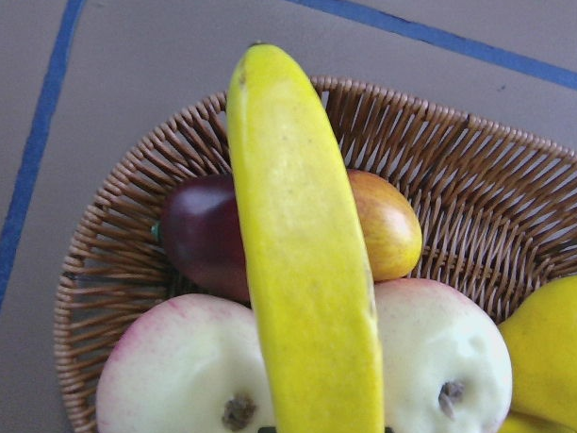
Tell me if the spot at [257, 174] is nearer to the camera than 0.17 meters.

yes

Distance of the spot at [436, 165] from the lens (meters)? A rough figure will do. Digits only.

0.23

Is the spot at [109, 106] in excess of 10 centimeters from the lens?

yes

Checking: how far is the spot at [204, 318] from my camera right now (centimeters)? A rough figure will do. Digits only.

17

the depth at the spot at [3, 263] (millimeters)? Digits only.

228

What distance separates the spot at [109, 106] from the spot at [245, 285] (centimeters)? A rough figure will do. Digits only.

13

